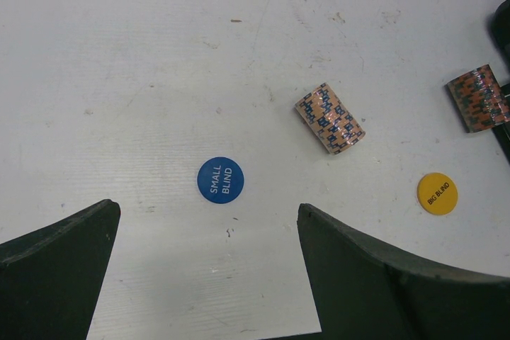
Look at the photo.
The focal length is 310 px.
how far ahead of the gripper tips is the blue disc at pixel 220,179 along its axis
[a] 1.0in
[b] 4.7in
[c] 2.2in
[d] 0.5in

[b] 4.7in

